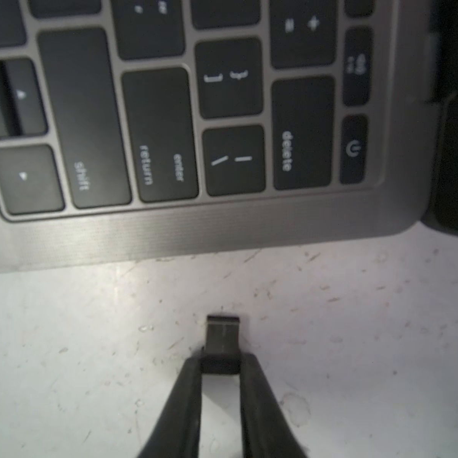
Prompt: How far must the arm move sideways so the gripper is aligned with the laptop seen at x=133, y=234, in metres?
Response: left by 0.025 m

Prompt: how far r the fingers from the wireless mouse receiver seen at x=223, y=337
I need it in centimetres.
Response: 1.3 cm

